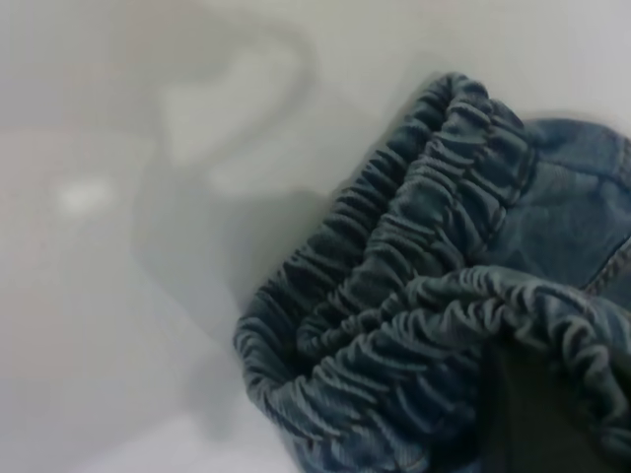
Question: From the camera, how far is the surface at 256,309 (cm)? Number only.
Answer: 17.3

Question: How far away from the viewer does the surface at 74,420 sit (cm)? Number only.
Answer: 16.5

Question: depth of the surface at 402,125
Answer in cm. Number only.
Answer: 18.3

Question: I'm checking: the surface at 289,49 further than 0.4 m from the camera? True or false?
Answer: False.

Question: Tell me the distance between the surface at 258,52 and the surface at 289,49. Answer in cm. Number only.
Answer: 0.9

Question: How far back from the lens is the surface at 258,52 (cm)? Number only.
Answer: 16.9

